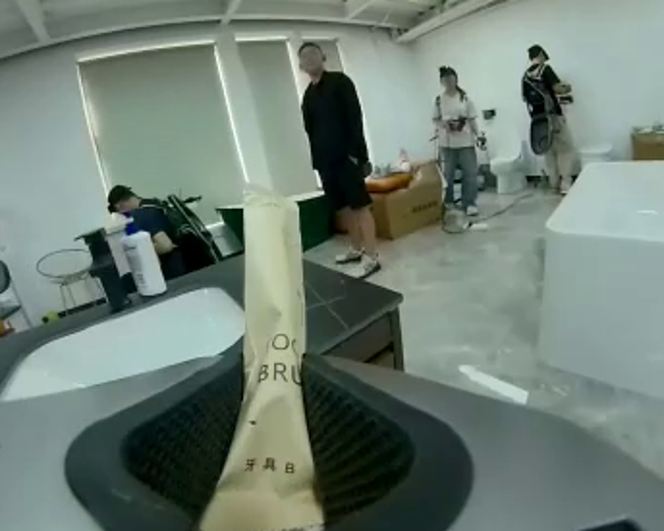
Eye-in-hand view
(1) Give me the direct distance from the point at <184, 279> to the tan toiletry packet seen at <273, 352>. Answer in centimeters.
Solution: 65
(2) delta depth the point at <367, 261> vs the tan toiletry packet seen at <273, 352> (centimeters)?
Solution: 231
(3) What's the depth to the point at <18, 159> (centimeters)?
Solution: 161
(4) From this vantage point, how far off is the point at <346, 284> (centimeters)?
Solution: 51
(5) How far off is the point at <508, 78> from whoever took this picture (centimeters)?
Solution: 331
